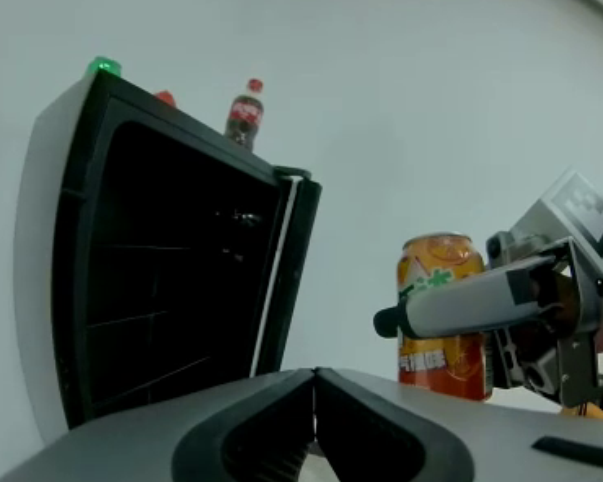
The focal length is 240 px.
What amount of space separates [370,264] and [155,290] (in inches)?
24.18

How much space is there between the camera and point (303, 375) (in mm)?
97

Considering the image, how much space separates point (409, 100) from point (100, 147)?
819 mm

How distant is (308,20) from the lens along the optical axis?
2.554 feet

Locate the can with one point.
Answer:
(444,346)

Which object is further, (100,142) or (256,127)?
(256,127)

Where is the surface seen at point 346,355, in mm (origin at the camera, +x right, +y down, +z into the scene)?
(139, 366, 729)

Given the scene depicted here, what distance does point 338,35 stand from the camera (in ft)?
2.457

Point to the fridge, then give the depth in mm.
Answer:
(168, 266), 589 mm

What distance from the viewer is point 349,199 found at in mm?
737

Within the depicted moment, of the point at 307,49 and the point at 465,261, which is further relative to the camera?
the point at 307,49

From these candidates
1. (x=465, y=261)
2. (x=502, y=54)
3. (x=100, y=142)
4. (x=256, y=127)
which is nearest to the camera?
(x=465, y=261)

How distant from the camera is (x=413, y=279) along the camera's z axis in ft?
0.485

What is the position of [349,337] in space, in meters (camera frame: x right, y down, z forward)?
(0.148, 0.305, 0.729)

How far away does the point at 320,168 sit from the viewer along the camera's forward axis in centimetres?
76.1

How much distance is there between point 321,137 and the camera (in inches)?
29.98

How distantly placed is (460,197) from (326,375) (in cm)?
74.5

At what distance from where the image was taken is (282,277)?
0.514 m

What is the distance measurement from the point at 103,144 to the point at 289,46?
2.954 ft
